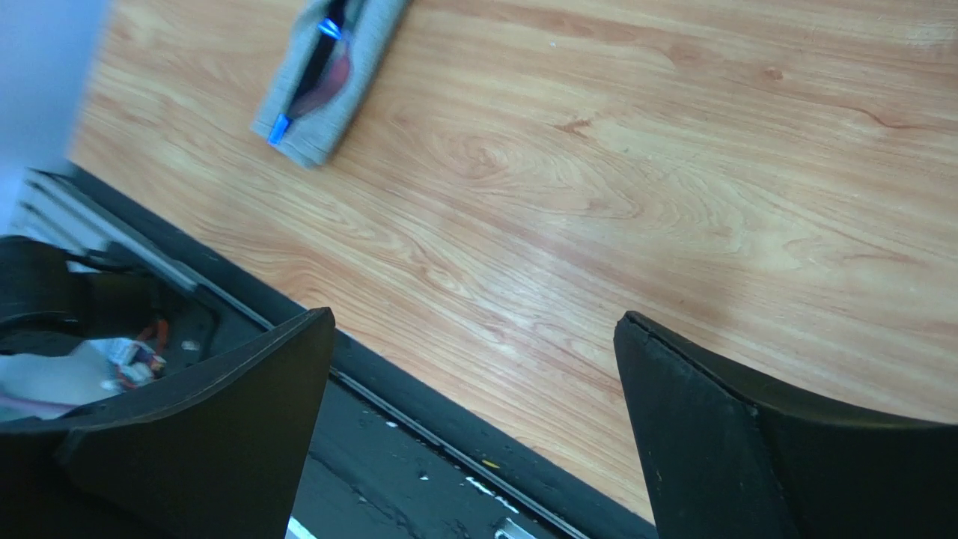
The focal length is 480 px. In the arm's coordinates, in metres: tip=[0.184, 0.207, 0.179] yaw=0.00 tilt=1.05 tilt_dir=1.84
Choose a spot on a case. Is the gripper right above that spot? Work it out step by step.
Case: at (304, 138)
Going straight down, the gripper lands at: (589, 319)
Error right in the image ≈ -0.205 m
Error up in the image ≈ 0.140 m
Image right, in the arm's axes = (cos(yaw), sin(yaw)) = (cos(0.00), sin(0.00)) = (1.000, 0.000)
Image up, in the arm's axes = (-sin(yaw), cos(yaw)) = (0.000, 1.000)
Move = error right × image right + error up × image up = -0.205 × (1.000, 0.000) + 0.140 × (0.000, 1.000) = (-0.205, 0.140) m
New position = tip + move = (0.184, 0.207) + (-0.205, 0.140) = (-0.021, 0.347) m
Length of the move = √((-0.205)² + 0.140²) = 0.248 m
Lined up (within 0.02 m)? 0.248 ≥ 0.02, so no
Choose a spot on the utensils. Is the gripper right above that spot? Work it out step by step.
Utensils: at (331, 61)
Going straight down, the gripper lands at: (589, 319)
Error right in the image ≈ -0.185 m
Error up in the image ≈ 0.201 m
Image right, in the arm's axes = (cos(yaw), sin(yaw)) = (cos(0.00), sin(0.00)) = (1.000, 0.000)
Image up, in the arm's axes = (-sin(yaw), cos(yaw)) = (0.000, 1.000)
Move = error right × image right + error up × image up = -0.185 × (1.000, 0.000) + 0.201 × (0.000, 1.000) = (-0.185, 0.201) m
New position = tip + move = (0.184, 0.207) + (-0.185, 0.201) = (-0.001, 0.408) m
Length of the move = √((-0.185)² + 0.201²) = 0.273 m
Lined up (within 0.02 m)? 0.273 ≥ 0.02, so no
